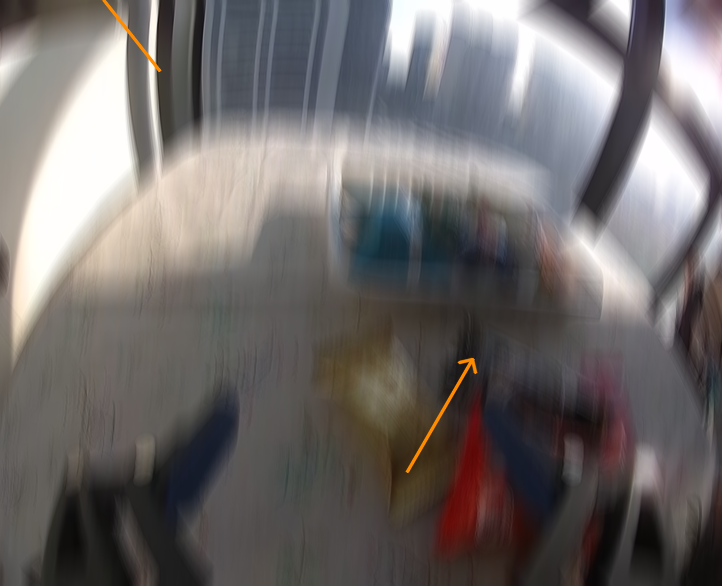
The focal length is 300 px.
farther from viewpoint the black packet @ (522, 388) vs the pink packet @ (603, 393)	pink packet
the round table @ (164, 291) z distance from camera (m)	0.188
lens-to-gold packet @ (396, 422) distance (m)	0.131
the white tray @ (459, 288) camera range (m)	0.195
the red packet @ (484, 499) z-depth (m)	0.100
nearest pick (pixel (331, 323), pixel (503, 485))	pixel (503, 485)
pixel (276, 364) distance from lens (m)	0.165
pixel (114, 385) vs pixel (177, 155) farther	pixel (177, 155)
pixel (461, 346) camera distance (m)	0.170
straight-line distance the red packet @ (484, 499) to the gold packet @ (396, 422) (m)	0.058
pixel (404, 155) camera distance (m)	0.478
